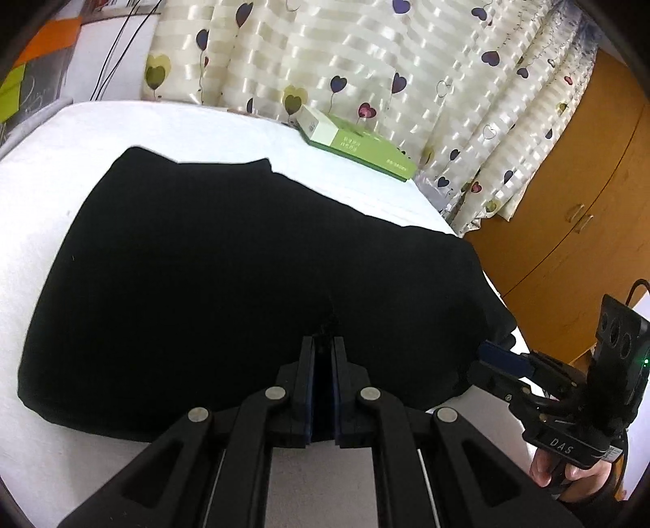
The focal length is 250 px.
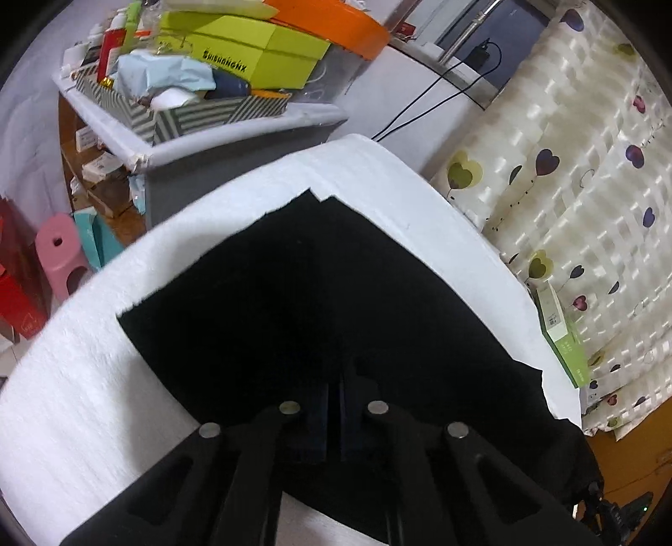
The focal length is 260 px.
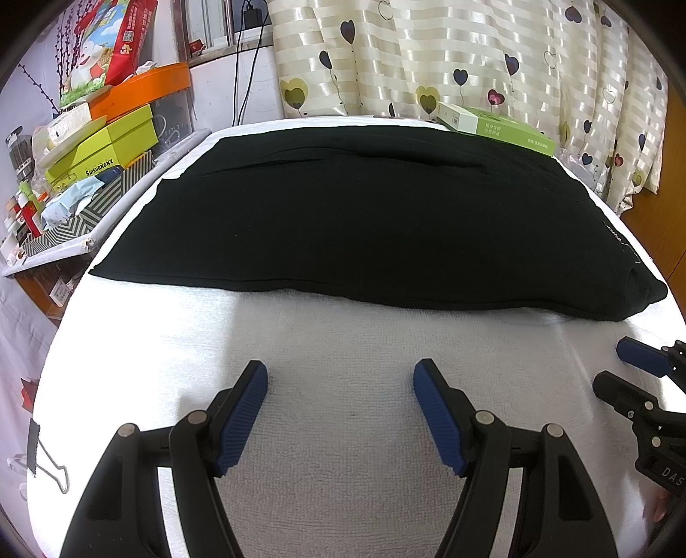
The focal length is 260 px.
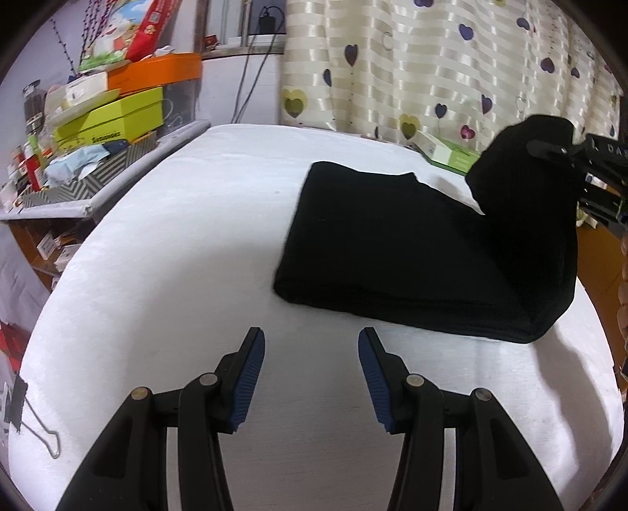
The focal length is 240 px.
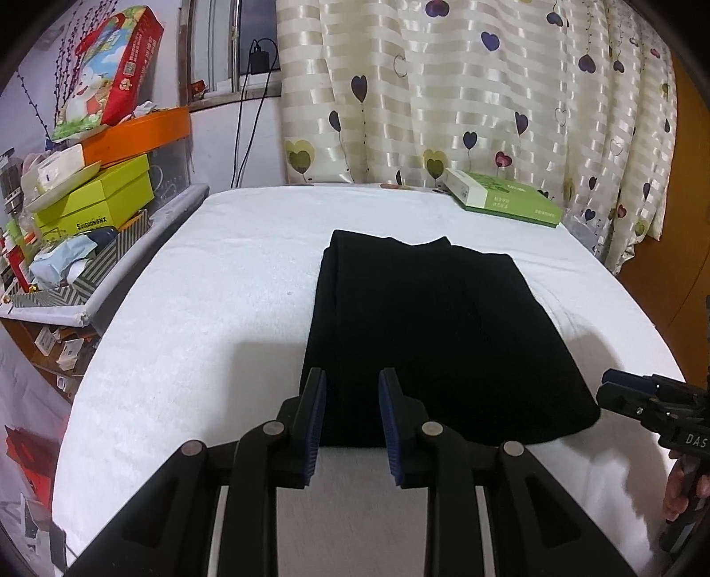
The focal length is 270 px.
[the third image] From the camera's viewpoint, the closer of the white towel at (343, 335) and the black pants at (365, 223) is the white towel.
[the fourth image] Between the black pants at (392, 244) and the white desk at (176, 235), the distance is 187 mm.
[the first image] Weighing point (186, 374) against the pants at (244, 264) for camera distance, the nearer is point (186, 374).
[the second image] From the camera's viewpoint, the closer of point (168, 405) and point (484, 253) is point (168, 405).
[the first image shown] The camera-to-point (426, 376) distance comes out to 152 mm.
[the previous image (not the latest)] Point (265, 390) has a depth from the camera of 114 mm.
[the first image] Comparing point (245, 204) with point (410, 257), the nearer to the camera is point (245, 204).
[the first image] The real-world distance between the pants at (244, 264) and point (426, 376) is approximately 140 mm.
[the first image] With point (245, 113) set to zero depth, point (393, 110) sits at 147 mm.
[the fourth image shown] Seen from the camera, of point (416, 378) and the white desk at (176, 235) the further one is the white desk at (176, 235).
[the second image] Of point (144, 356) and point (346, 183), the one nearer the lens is point (144, 356).
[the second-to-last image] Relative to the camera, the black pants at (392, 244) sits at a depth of 197 mm.
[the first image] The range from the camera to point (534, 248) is 687 mm.
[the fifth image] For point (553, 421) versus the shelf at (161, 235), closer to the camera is point (553, 421).
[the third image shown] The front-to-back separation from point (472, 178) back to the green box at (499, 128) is 120 mm.
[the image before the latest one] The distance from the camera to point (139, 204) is 213 mm.
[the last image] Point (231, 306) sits 232 mm from the camera.
